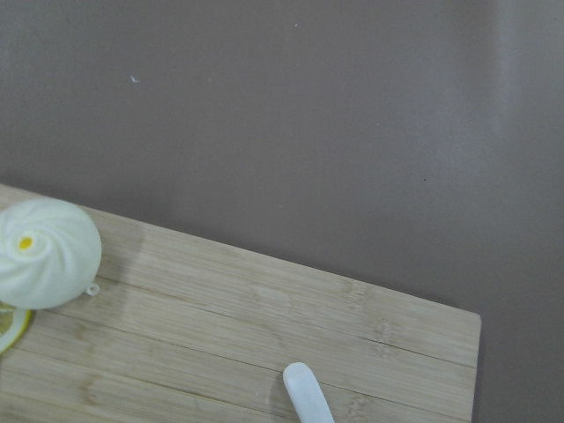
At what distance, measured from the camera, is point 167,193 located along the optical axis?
264 millimetres

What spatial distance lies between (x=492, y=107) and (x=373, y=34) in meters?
0.109

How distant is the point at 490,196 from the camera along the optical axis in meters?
0.299

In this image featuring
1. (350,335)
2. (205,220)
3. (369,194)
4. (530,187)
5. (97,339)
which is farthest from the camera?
(530,187)

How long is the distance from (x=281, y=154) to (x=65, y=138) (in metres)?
0.140

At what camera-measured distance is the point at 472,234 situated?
289 mm

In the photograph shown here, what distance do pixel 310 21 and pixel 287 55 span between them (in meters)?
0.037

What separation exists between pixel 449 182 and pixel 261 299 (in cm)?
16.3

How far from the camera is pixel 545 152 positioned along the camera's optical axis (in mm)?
317

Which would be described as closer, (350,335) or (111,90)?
(350,335)

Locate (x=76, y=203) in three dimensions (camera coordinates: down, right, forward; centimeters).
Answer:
(-0.7, -12.7, 25.3)

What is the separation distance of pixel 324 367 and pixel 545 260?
0.600 ft

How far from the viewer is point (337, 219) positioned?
277 millimetres

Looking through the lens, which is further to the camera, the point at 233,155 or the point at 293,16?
the point at 293,16

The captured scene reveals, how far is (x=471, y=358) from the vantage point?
0.248 m

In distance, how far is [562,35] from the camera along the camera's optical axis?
0.353 meters

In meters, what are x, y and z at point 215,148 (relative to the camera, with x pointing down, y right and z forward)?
(-0.044, -0.045, 0.277)

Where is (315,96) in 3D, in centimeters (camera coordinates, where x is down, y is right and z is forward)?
(-8.6, 2.4, 29.9)

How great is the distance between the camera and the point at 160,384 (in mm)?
219

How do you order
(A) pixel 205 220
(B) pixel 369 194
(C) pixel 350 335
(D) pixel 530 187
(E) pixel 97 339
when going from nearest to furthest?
(E) pixel 97 339 → (C) pixel 350 335 → (A) pixel 205 220 → (B) pixel 369 194 → (D) pixel 530 187

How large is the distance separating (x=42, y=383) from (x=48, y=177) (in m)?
0.121

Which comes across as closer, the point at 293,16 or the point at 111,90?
the point at 111,90

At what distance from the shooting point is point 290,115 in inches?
11.50
